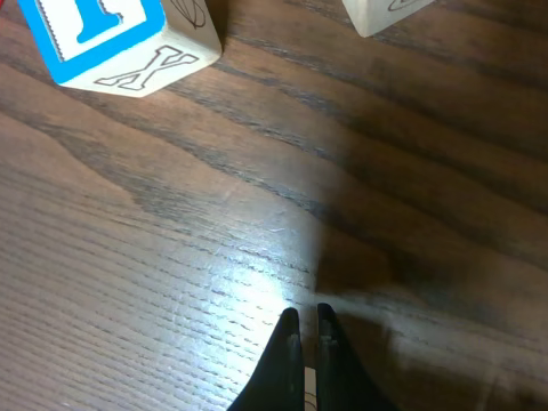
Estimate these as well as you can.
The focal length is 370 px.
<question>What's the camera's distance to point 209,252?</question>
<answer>~115 mm</answer>
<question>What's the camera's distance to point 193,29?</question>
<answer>~86 mm</answer>
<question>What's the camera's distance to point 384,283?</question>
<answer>~103 mm</answer>
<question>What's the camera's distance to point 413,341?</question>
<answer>~104 mm</answer>
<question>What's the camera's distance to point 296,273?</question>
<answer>~109 mm</answer>
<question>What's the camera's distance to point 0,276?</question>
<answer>~137 mm</answer>
